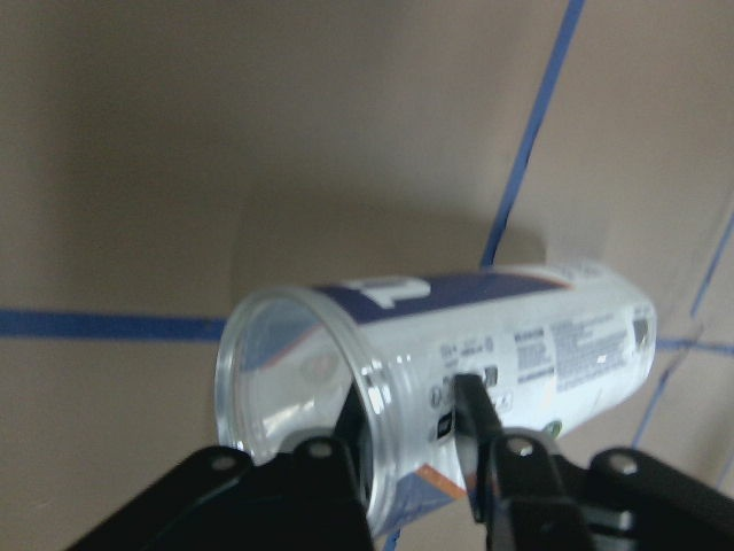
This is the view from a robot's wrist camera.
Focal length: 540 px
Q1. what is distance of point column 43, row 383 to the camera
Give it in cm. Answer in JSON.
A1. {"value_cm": 21}

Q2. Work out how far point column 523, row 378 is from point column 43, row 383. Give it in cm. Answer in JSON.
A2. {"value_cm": 18}

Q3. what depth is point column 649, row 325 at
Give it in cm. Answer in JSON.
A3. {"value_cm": 22}

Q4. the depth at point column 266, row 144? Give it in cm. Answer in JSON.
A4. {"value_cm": 22}

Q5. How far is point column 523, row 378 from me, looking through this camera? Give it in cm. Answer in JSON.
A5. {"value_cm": 17}

